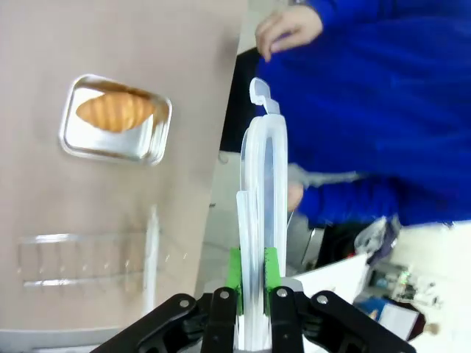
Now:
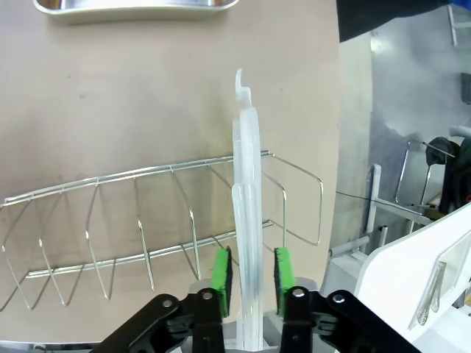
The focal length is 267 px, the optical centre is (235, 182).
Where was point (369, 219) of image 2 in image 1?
hidden
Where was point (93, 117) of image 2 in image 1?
[77, 204]
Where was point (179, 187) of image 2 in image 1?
[115, 246]
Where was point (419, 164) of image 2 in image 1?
[302, 229]
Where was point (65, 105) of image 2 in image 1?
[64, 195]
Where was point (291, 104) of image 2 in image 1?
[178, 207]
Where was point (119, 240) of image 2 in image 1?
[81, 269]
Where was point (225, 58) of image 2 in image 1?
[147, 181]
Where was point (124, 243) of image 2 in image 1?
[83, 271]
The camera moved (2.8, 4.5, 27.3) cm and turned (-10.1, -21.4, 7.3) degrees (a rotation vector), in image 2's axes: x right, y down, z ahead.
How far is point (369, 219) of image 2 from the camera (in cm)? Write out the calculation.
Match in image 1: hidden, so can't triangulate
Estimated depth ≈ 167.3 cm
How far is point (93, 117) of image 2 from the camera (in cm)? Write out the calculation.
Match in image 1: (77, 204)
Lens distortion: too large to triangulate
Estimated depth ≈ 22.3 cm
